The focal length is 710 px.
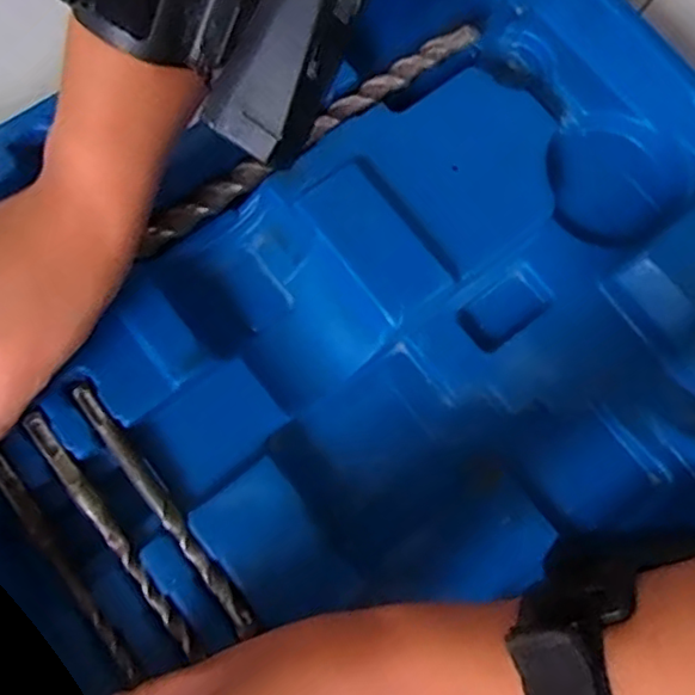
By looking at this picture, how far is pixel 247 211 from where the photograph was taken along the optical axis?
1.242ft

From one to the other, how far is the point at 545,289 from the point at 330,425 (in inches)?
5.45

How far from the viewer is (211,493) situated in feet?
1.110

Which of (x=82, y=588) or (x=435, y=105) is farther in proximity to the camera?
(x=435, y=105)

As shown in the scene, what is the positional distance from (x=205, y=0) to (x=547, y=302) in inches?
9.20

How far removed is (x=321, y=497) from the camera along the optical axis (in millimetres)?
349

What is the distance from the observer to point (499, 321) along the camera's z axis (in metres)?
0.384

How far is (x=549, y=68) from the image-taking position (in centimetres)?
41.2

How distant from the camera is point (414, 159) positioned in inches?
14.87

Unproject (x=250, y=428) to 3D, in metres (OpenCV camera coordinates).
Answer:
(-0.049, 0.040, 0.356)

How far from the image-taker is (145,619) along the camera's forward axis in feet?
1.027

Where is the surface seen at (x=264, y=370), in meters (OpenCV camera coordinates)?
(-0.043, 0.012, 0.369)

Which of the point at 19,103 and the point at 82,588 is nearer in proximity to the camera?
the point at 82,588

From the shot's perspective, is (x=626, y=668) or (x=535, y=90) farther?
(x=535, y=90)

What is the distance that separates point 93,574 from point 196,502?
54 millimetres

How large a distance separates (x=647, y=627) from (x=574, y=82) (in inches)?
12.69

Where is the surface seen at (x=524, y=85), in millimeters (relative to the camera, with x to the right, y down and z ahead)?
(105, -155, 419)

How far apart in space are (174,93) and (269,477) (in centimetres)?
17.6

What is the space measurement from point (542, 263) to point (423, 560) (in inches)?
6.67

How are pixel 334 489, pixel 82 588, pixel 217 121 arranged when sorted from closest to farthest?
pixel 217 121 → pixel 82 588 → pixel 334 489

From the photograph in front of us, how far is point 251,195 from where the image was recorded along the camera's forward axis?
0.376 metres

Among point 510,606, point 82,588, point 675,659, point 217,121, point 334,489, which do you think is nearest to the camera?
point 675,659

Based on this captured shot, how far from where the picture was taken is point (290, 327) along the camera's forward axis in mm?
377
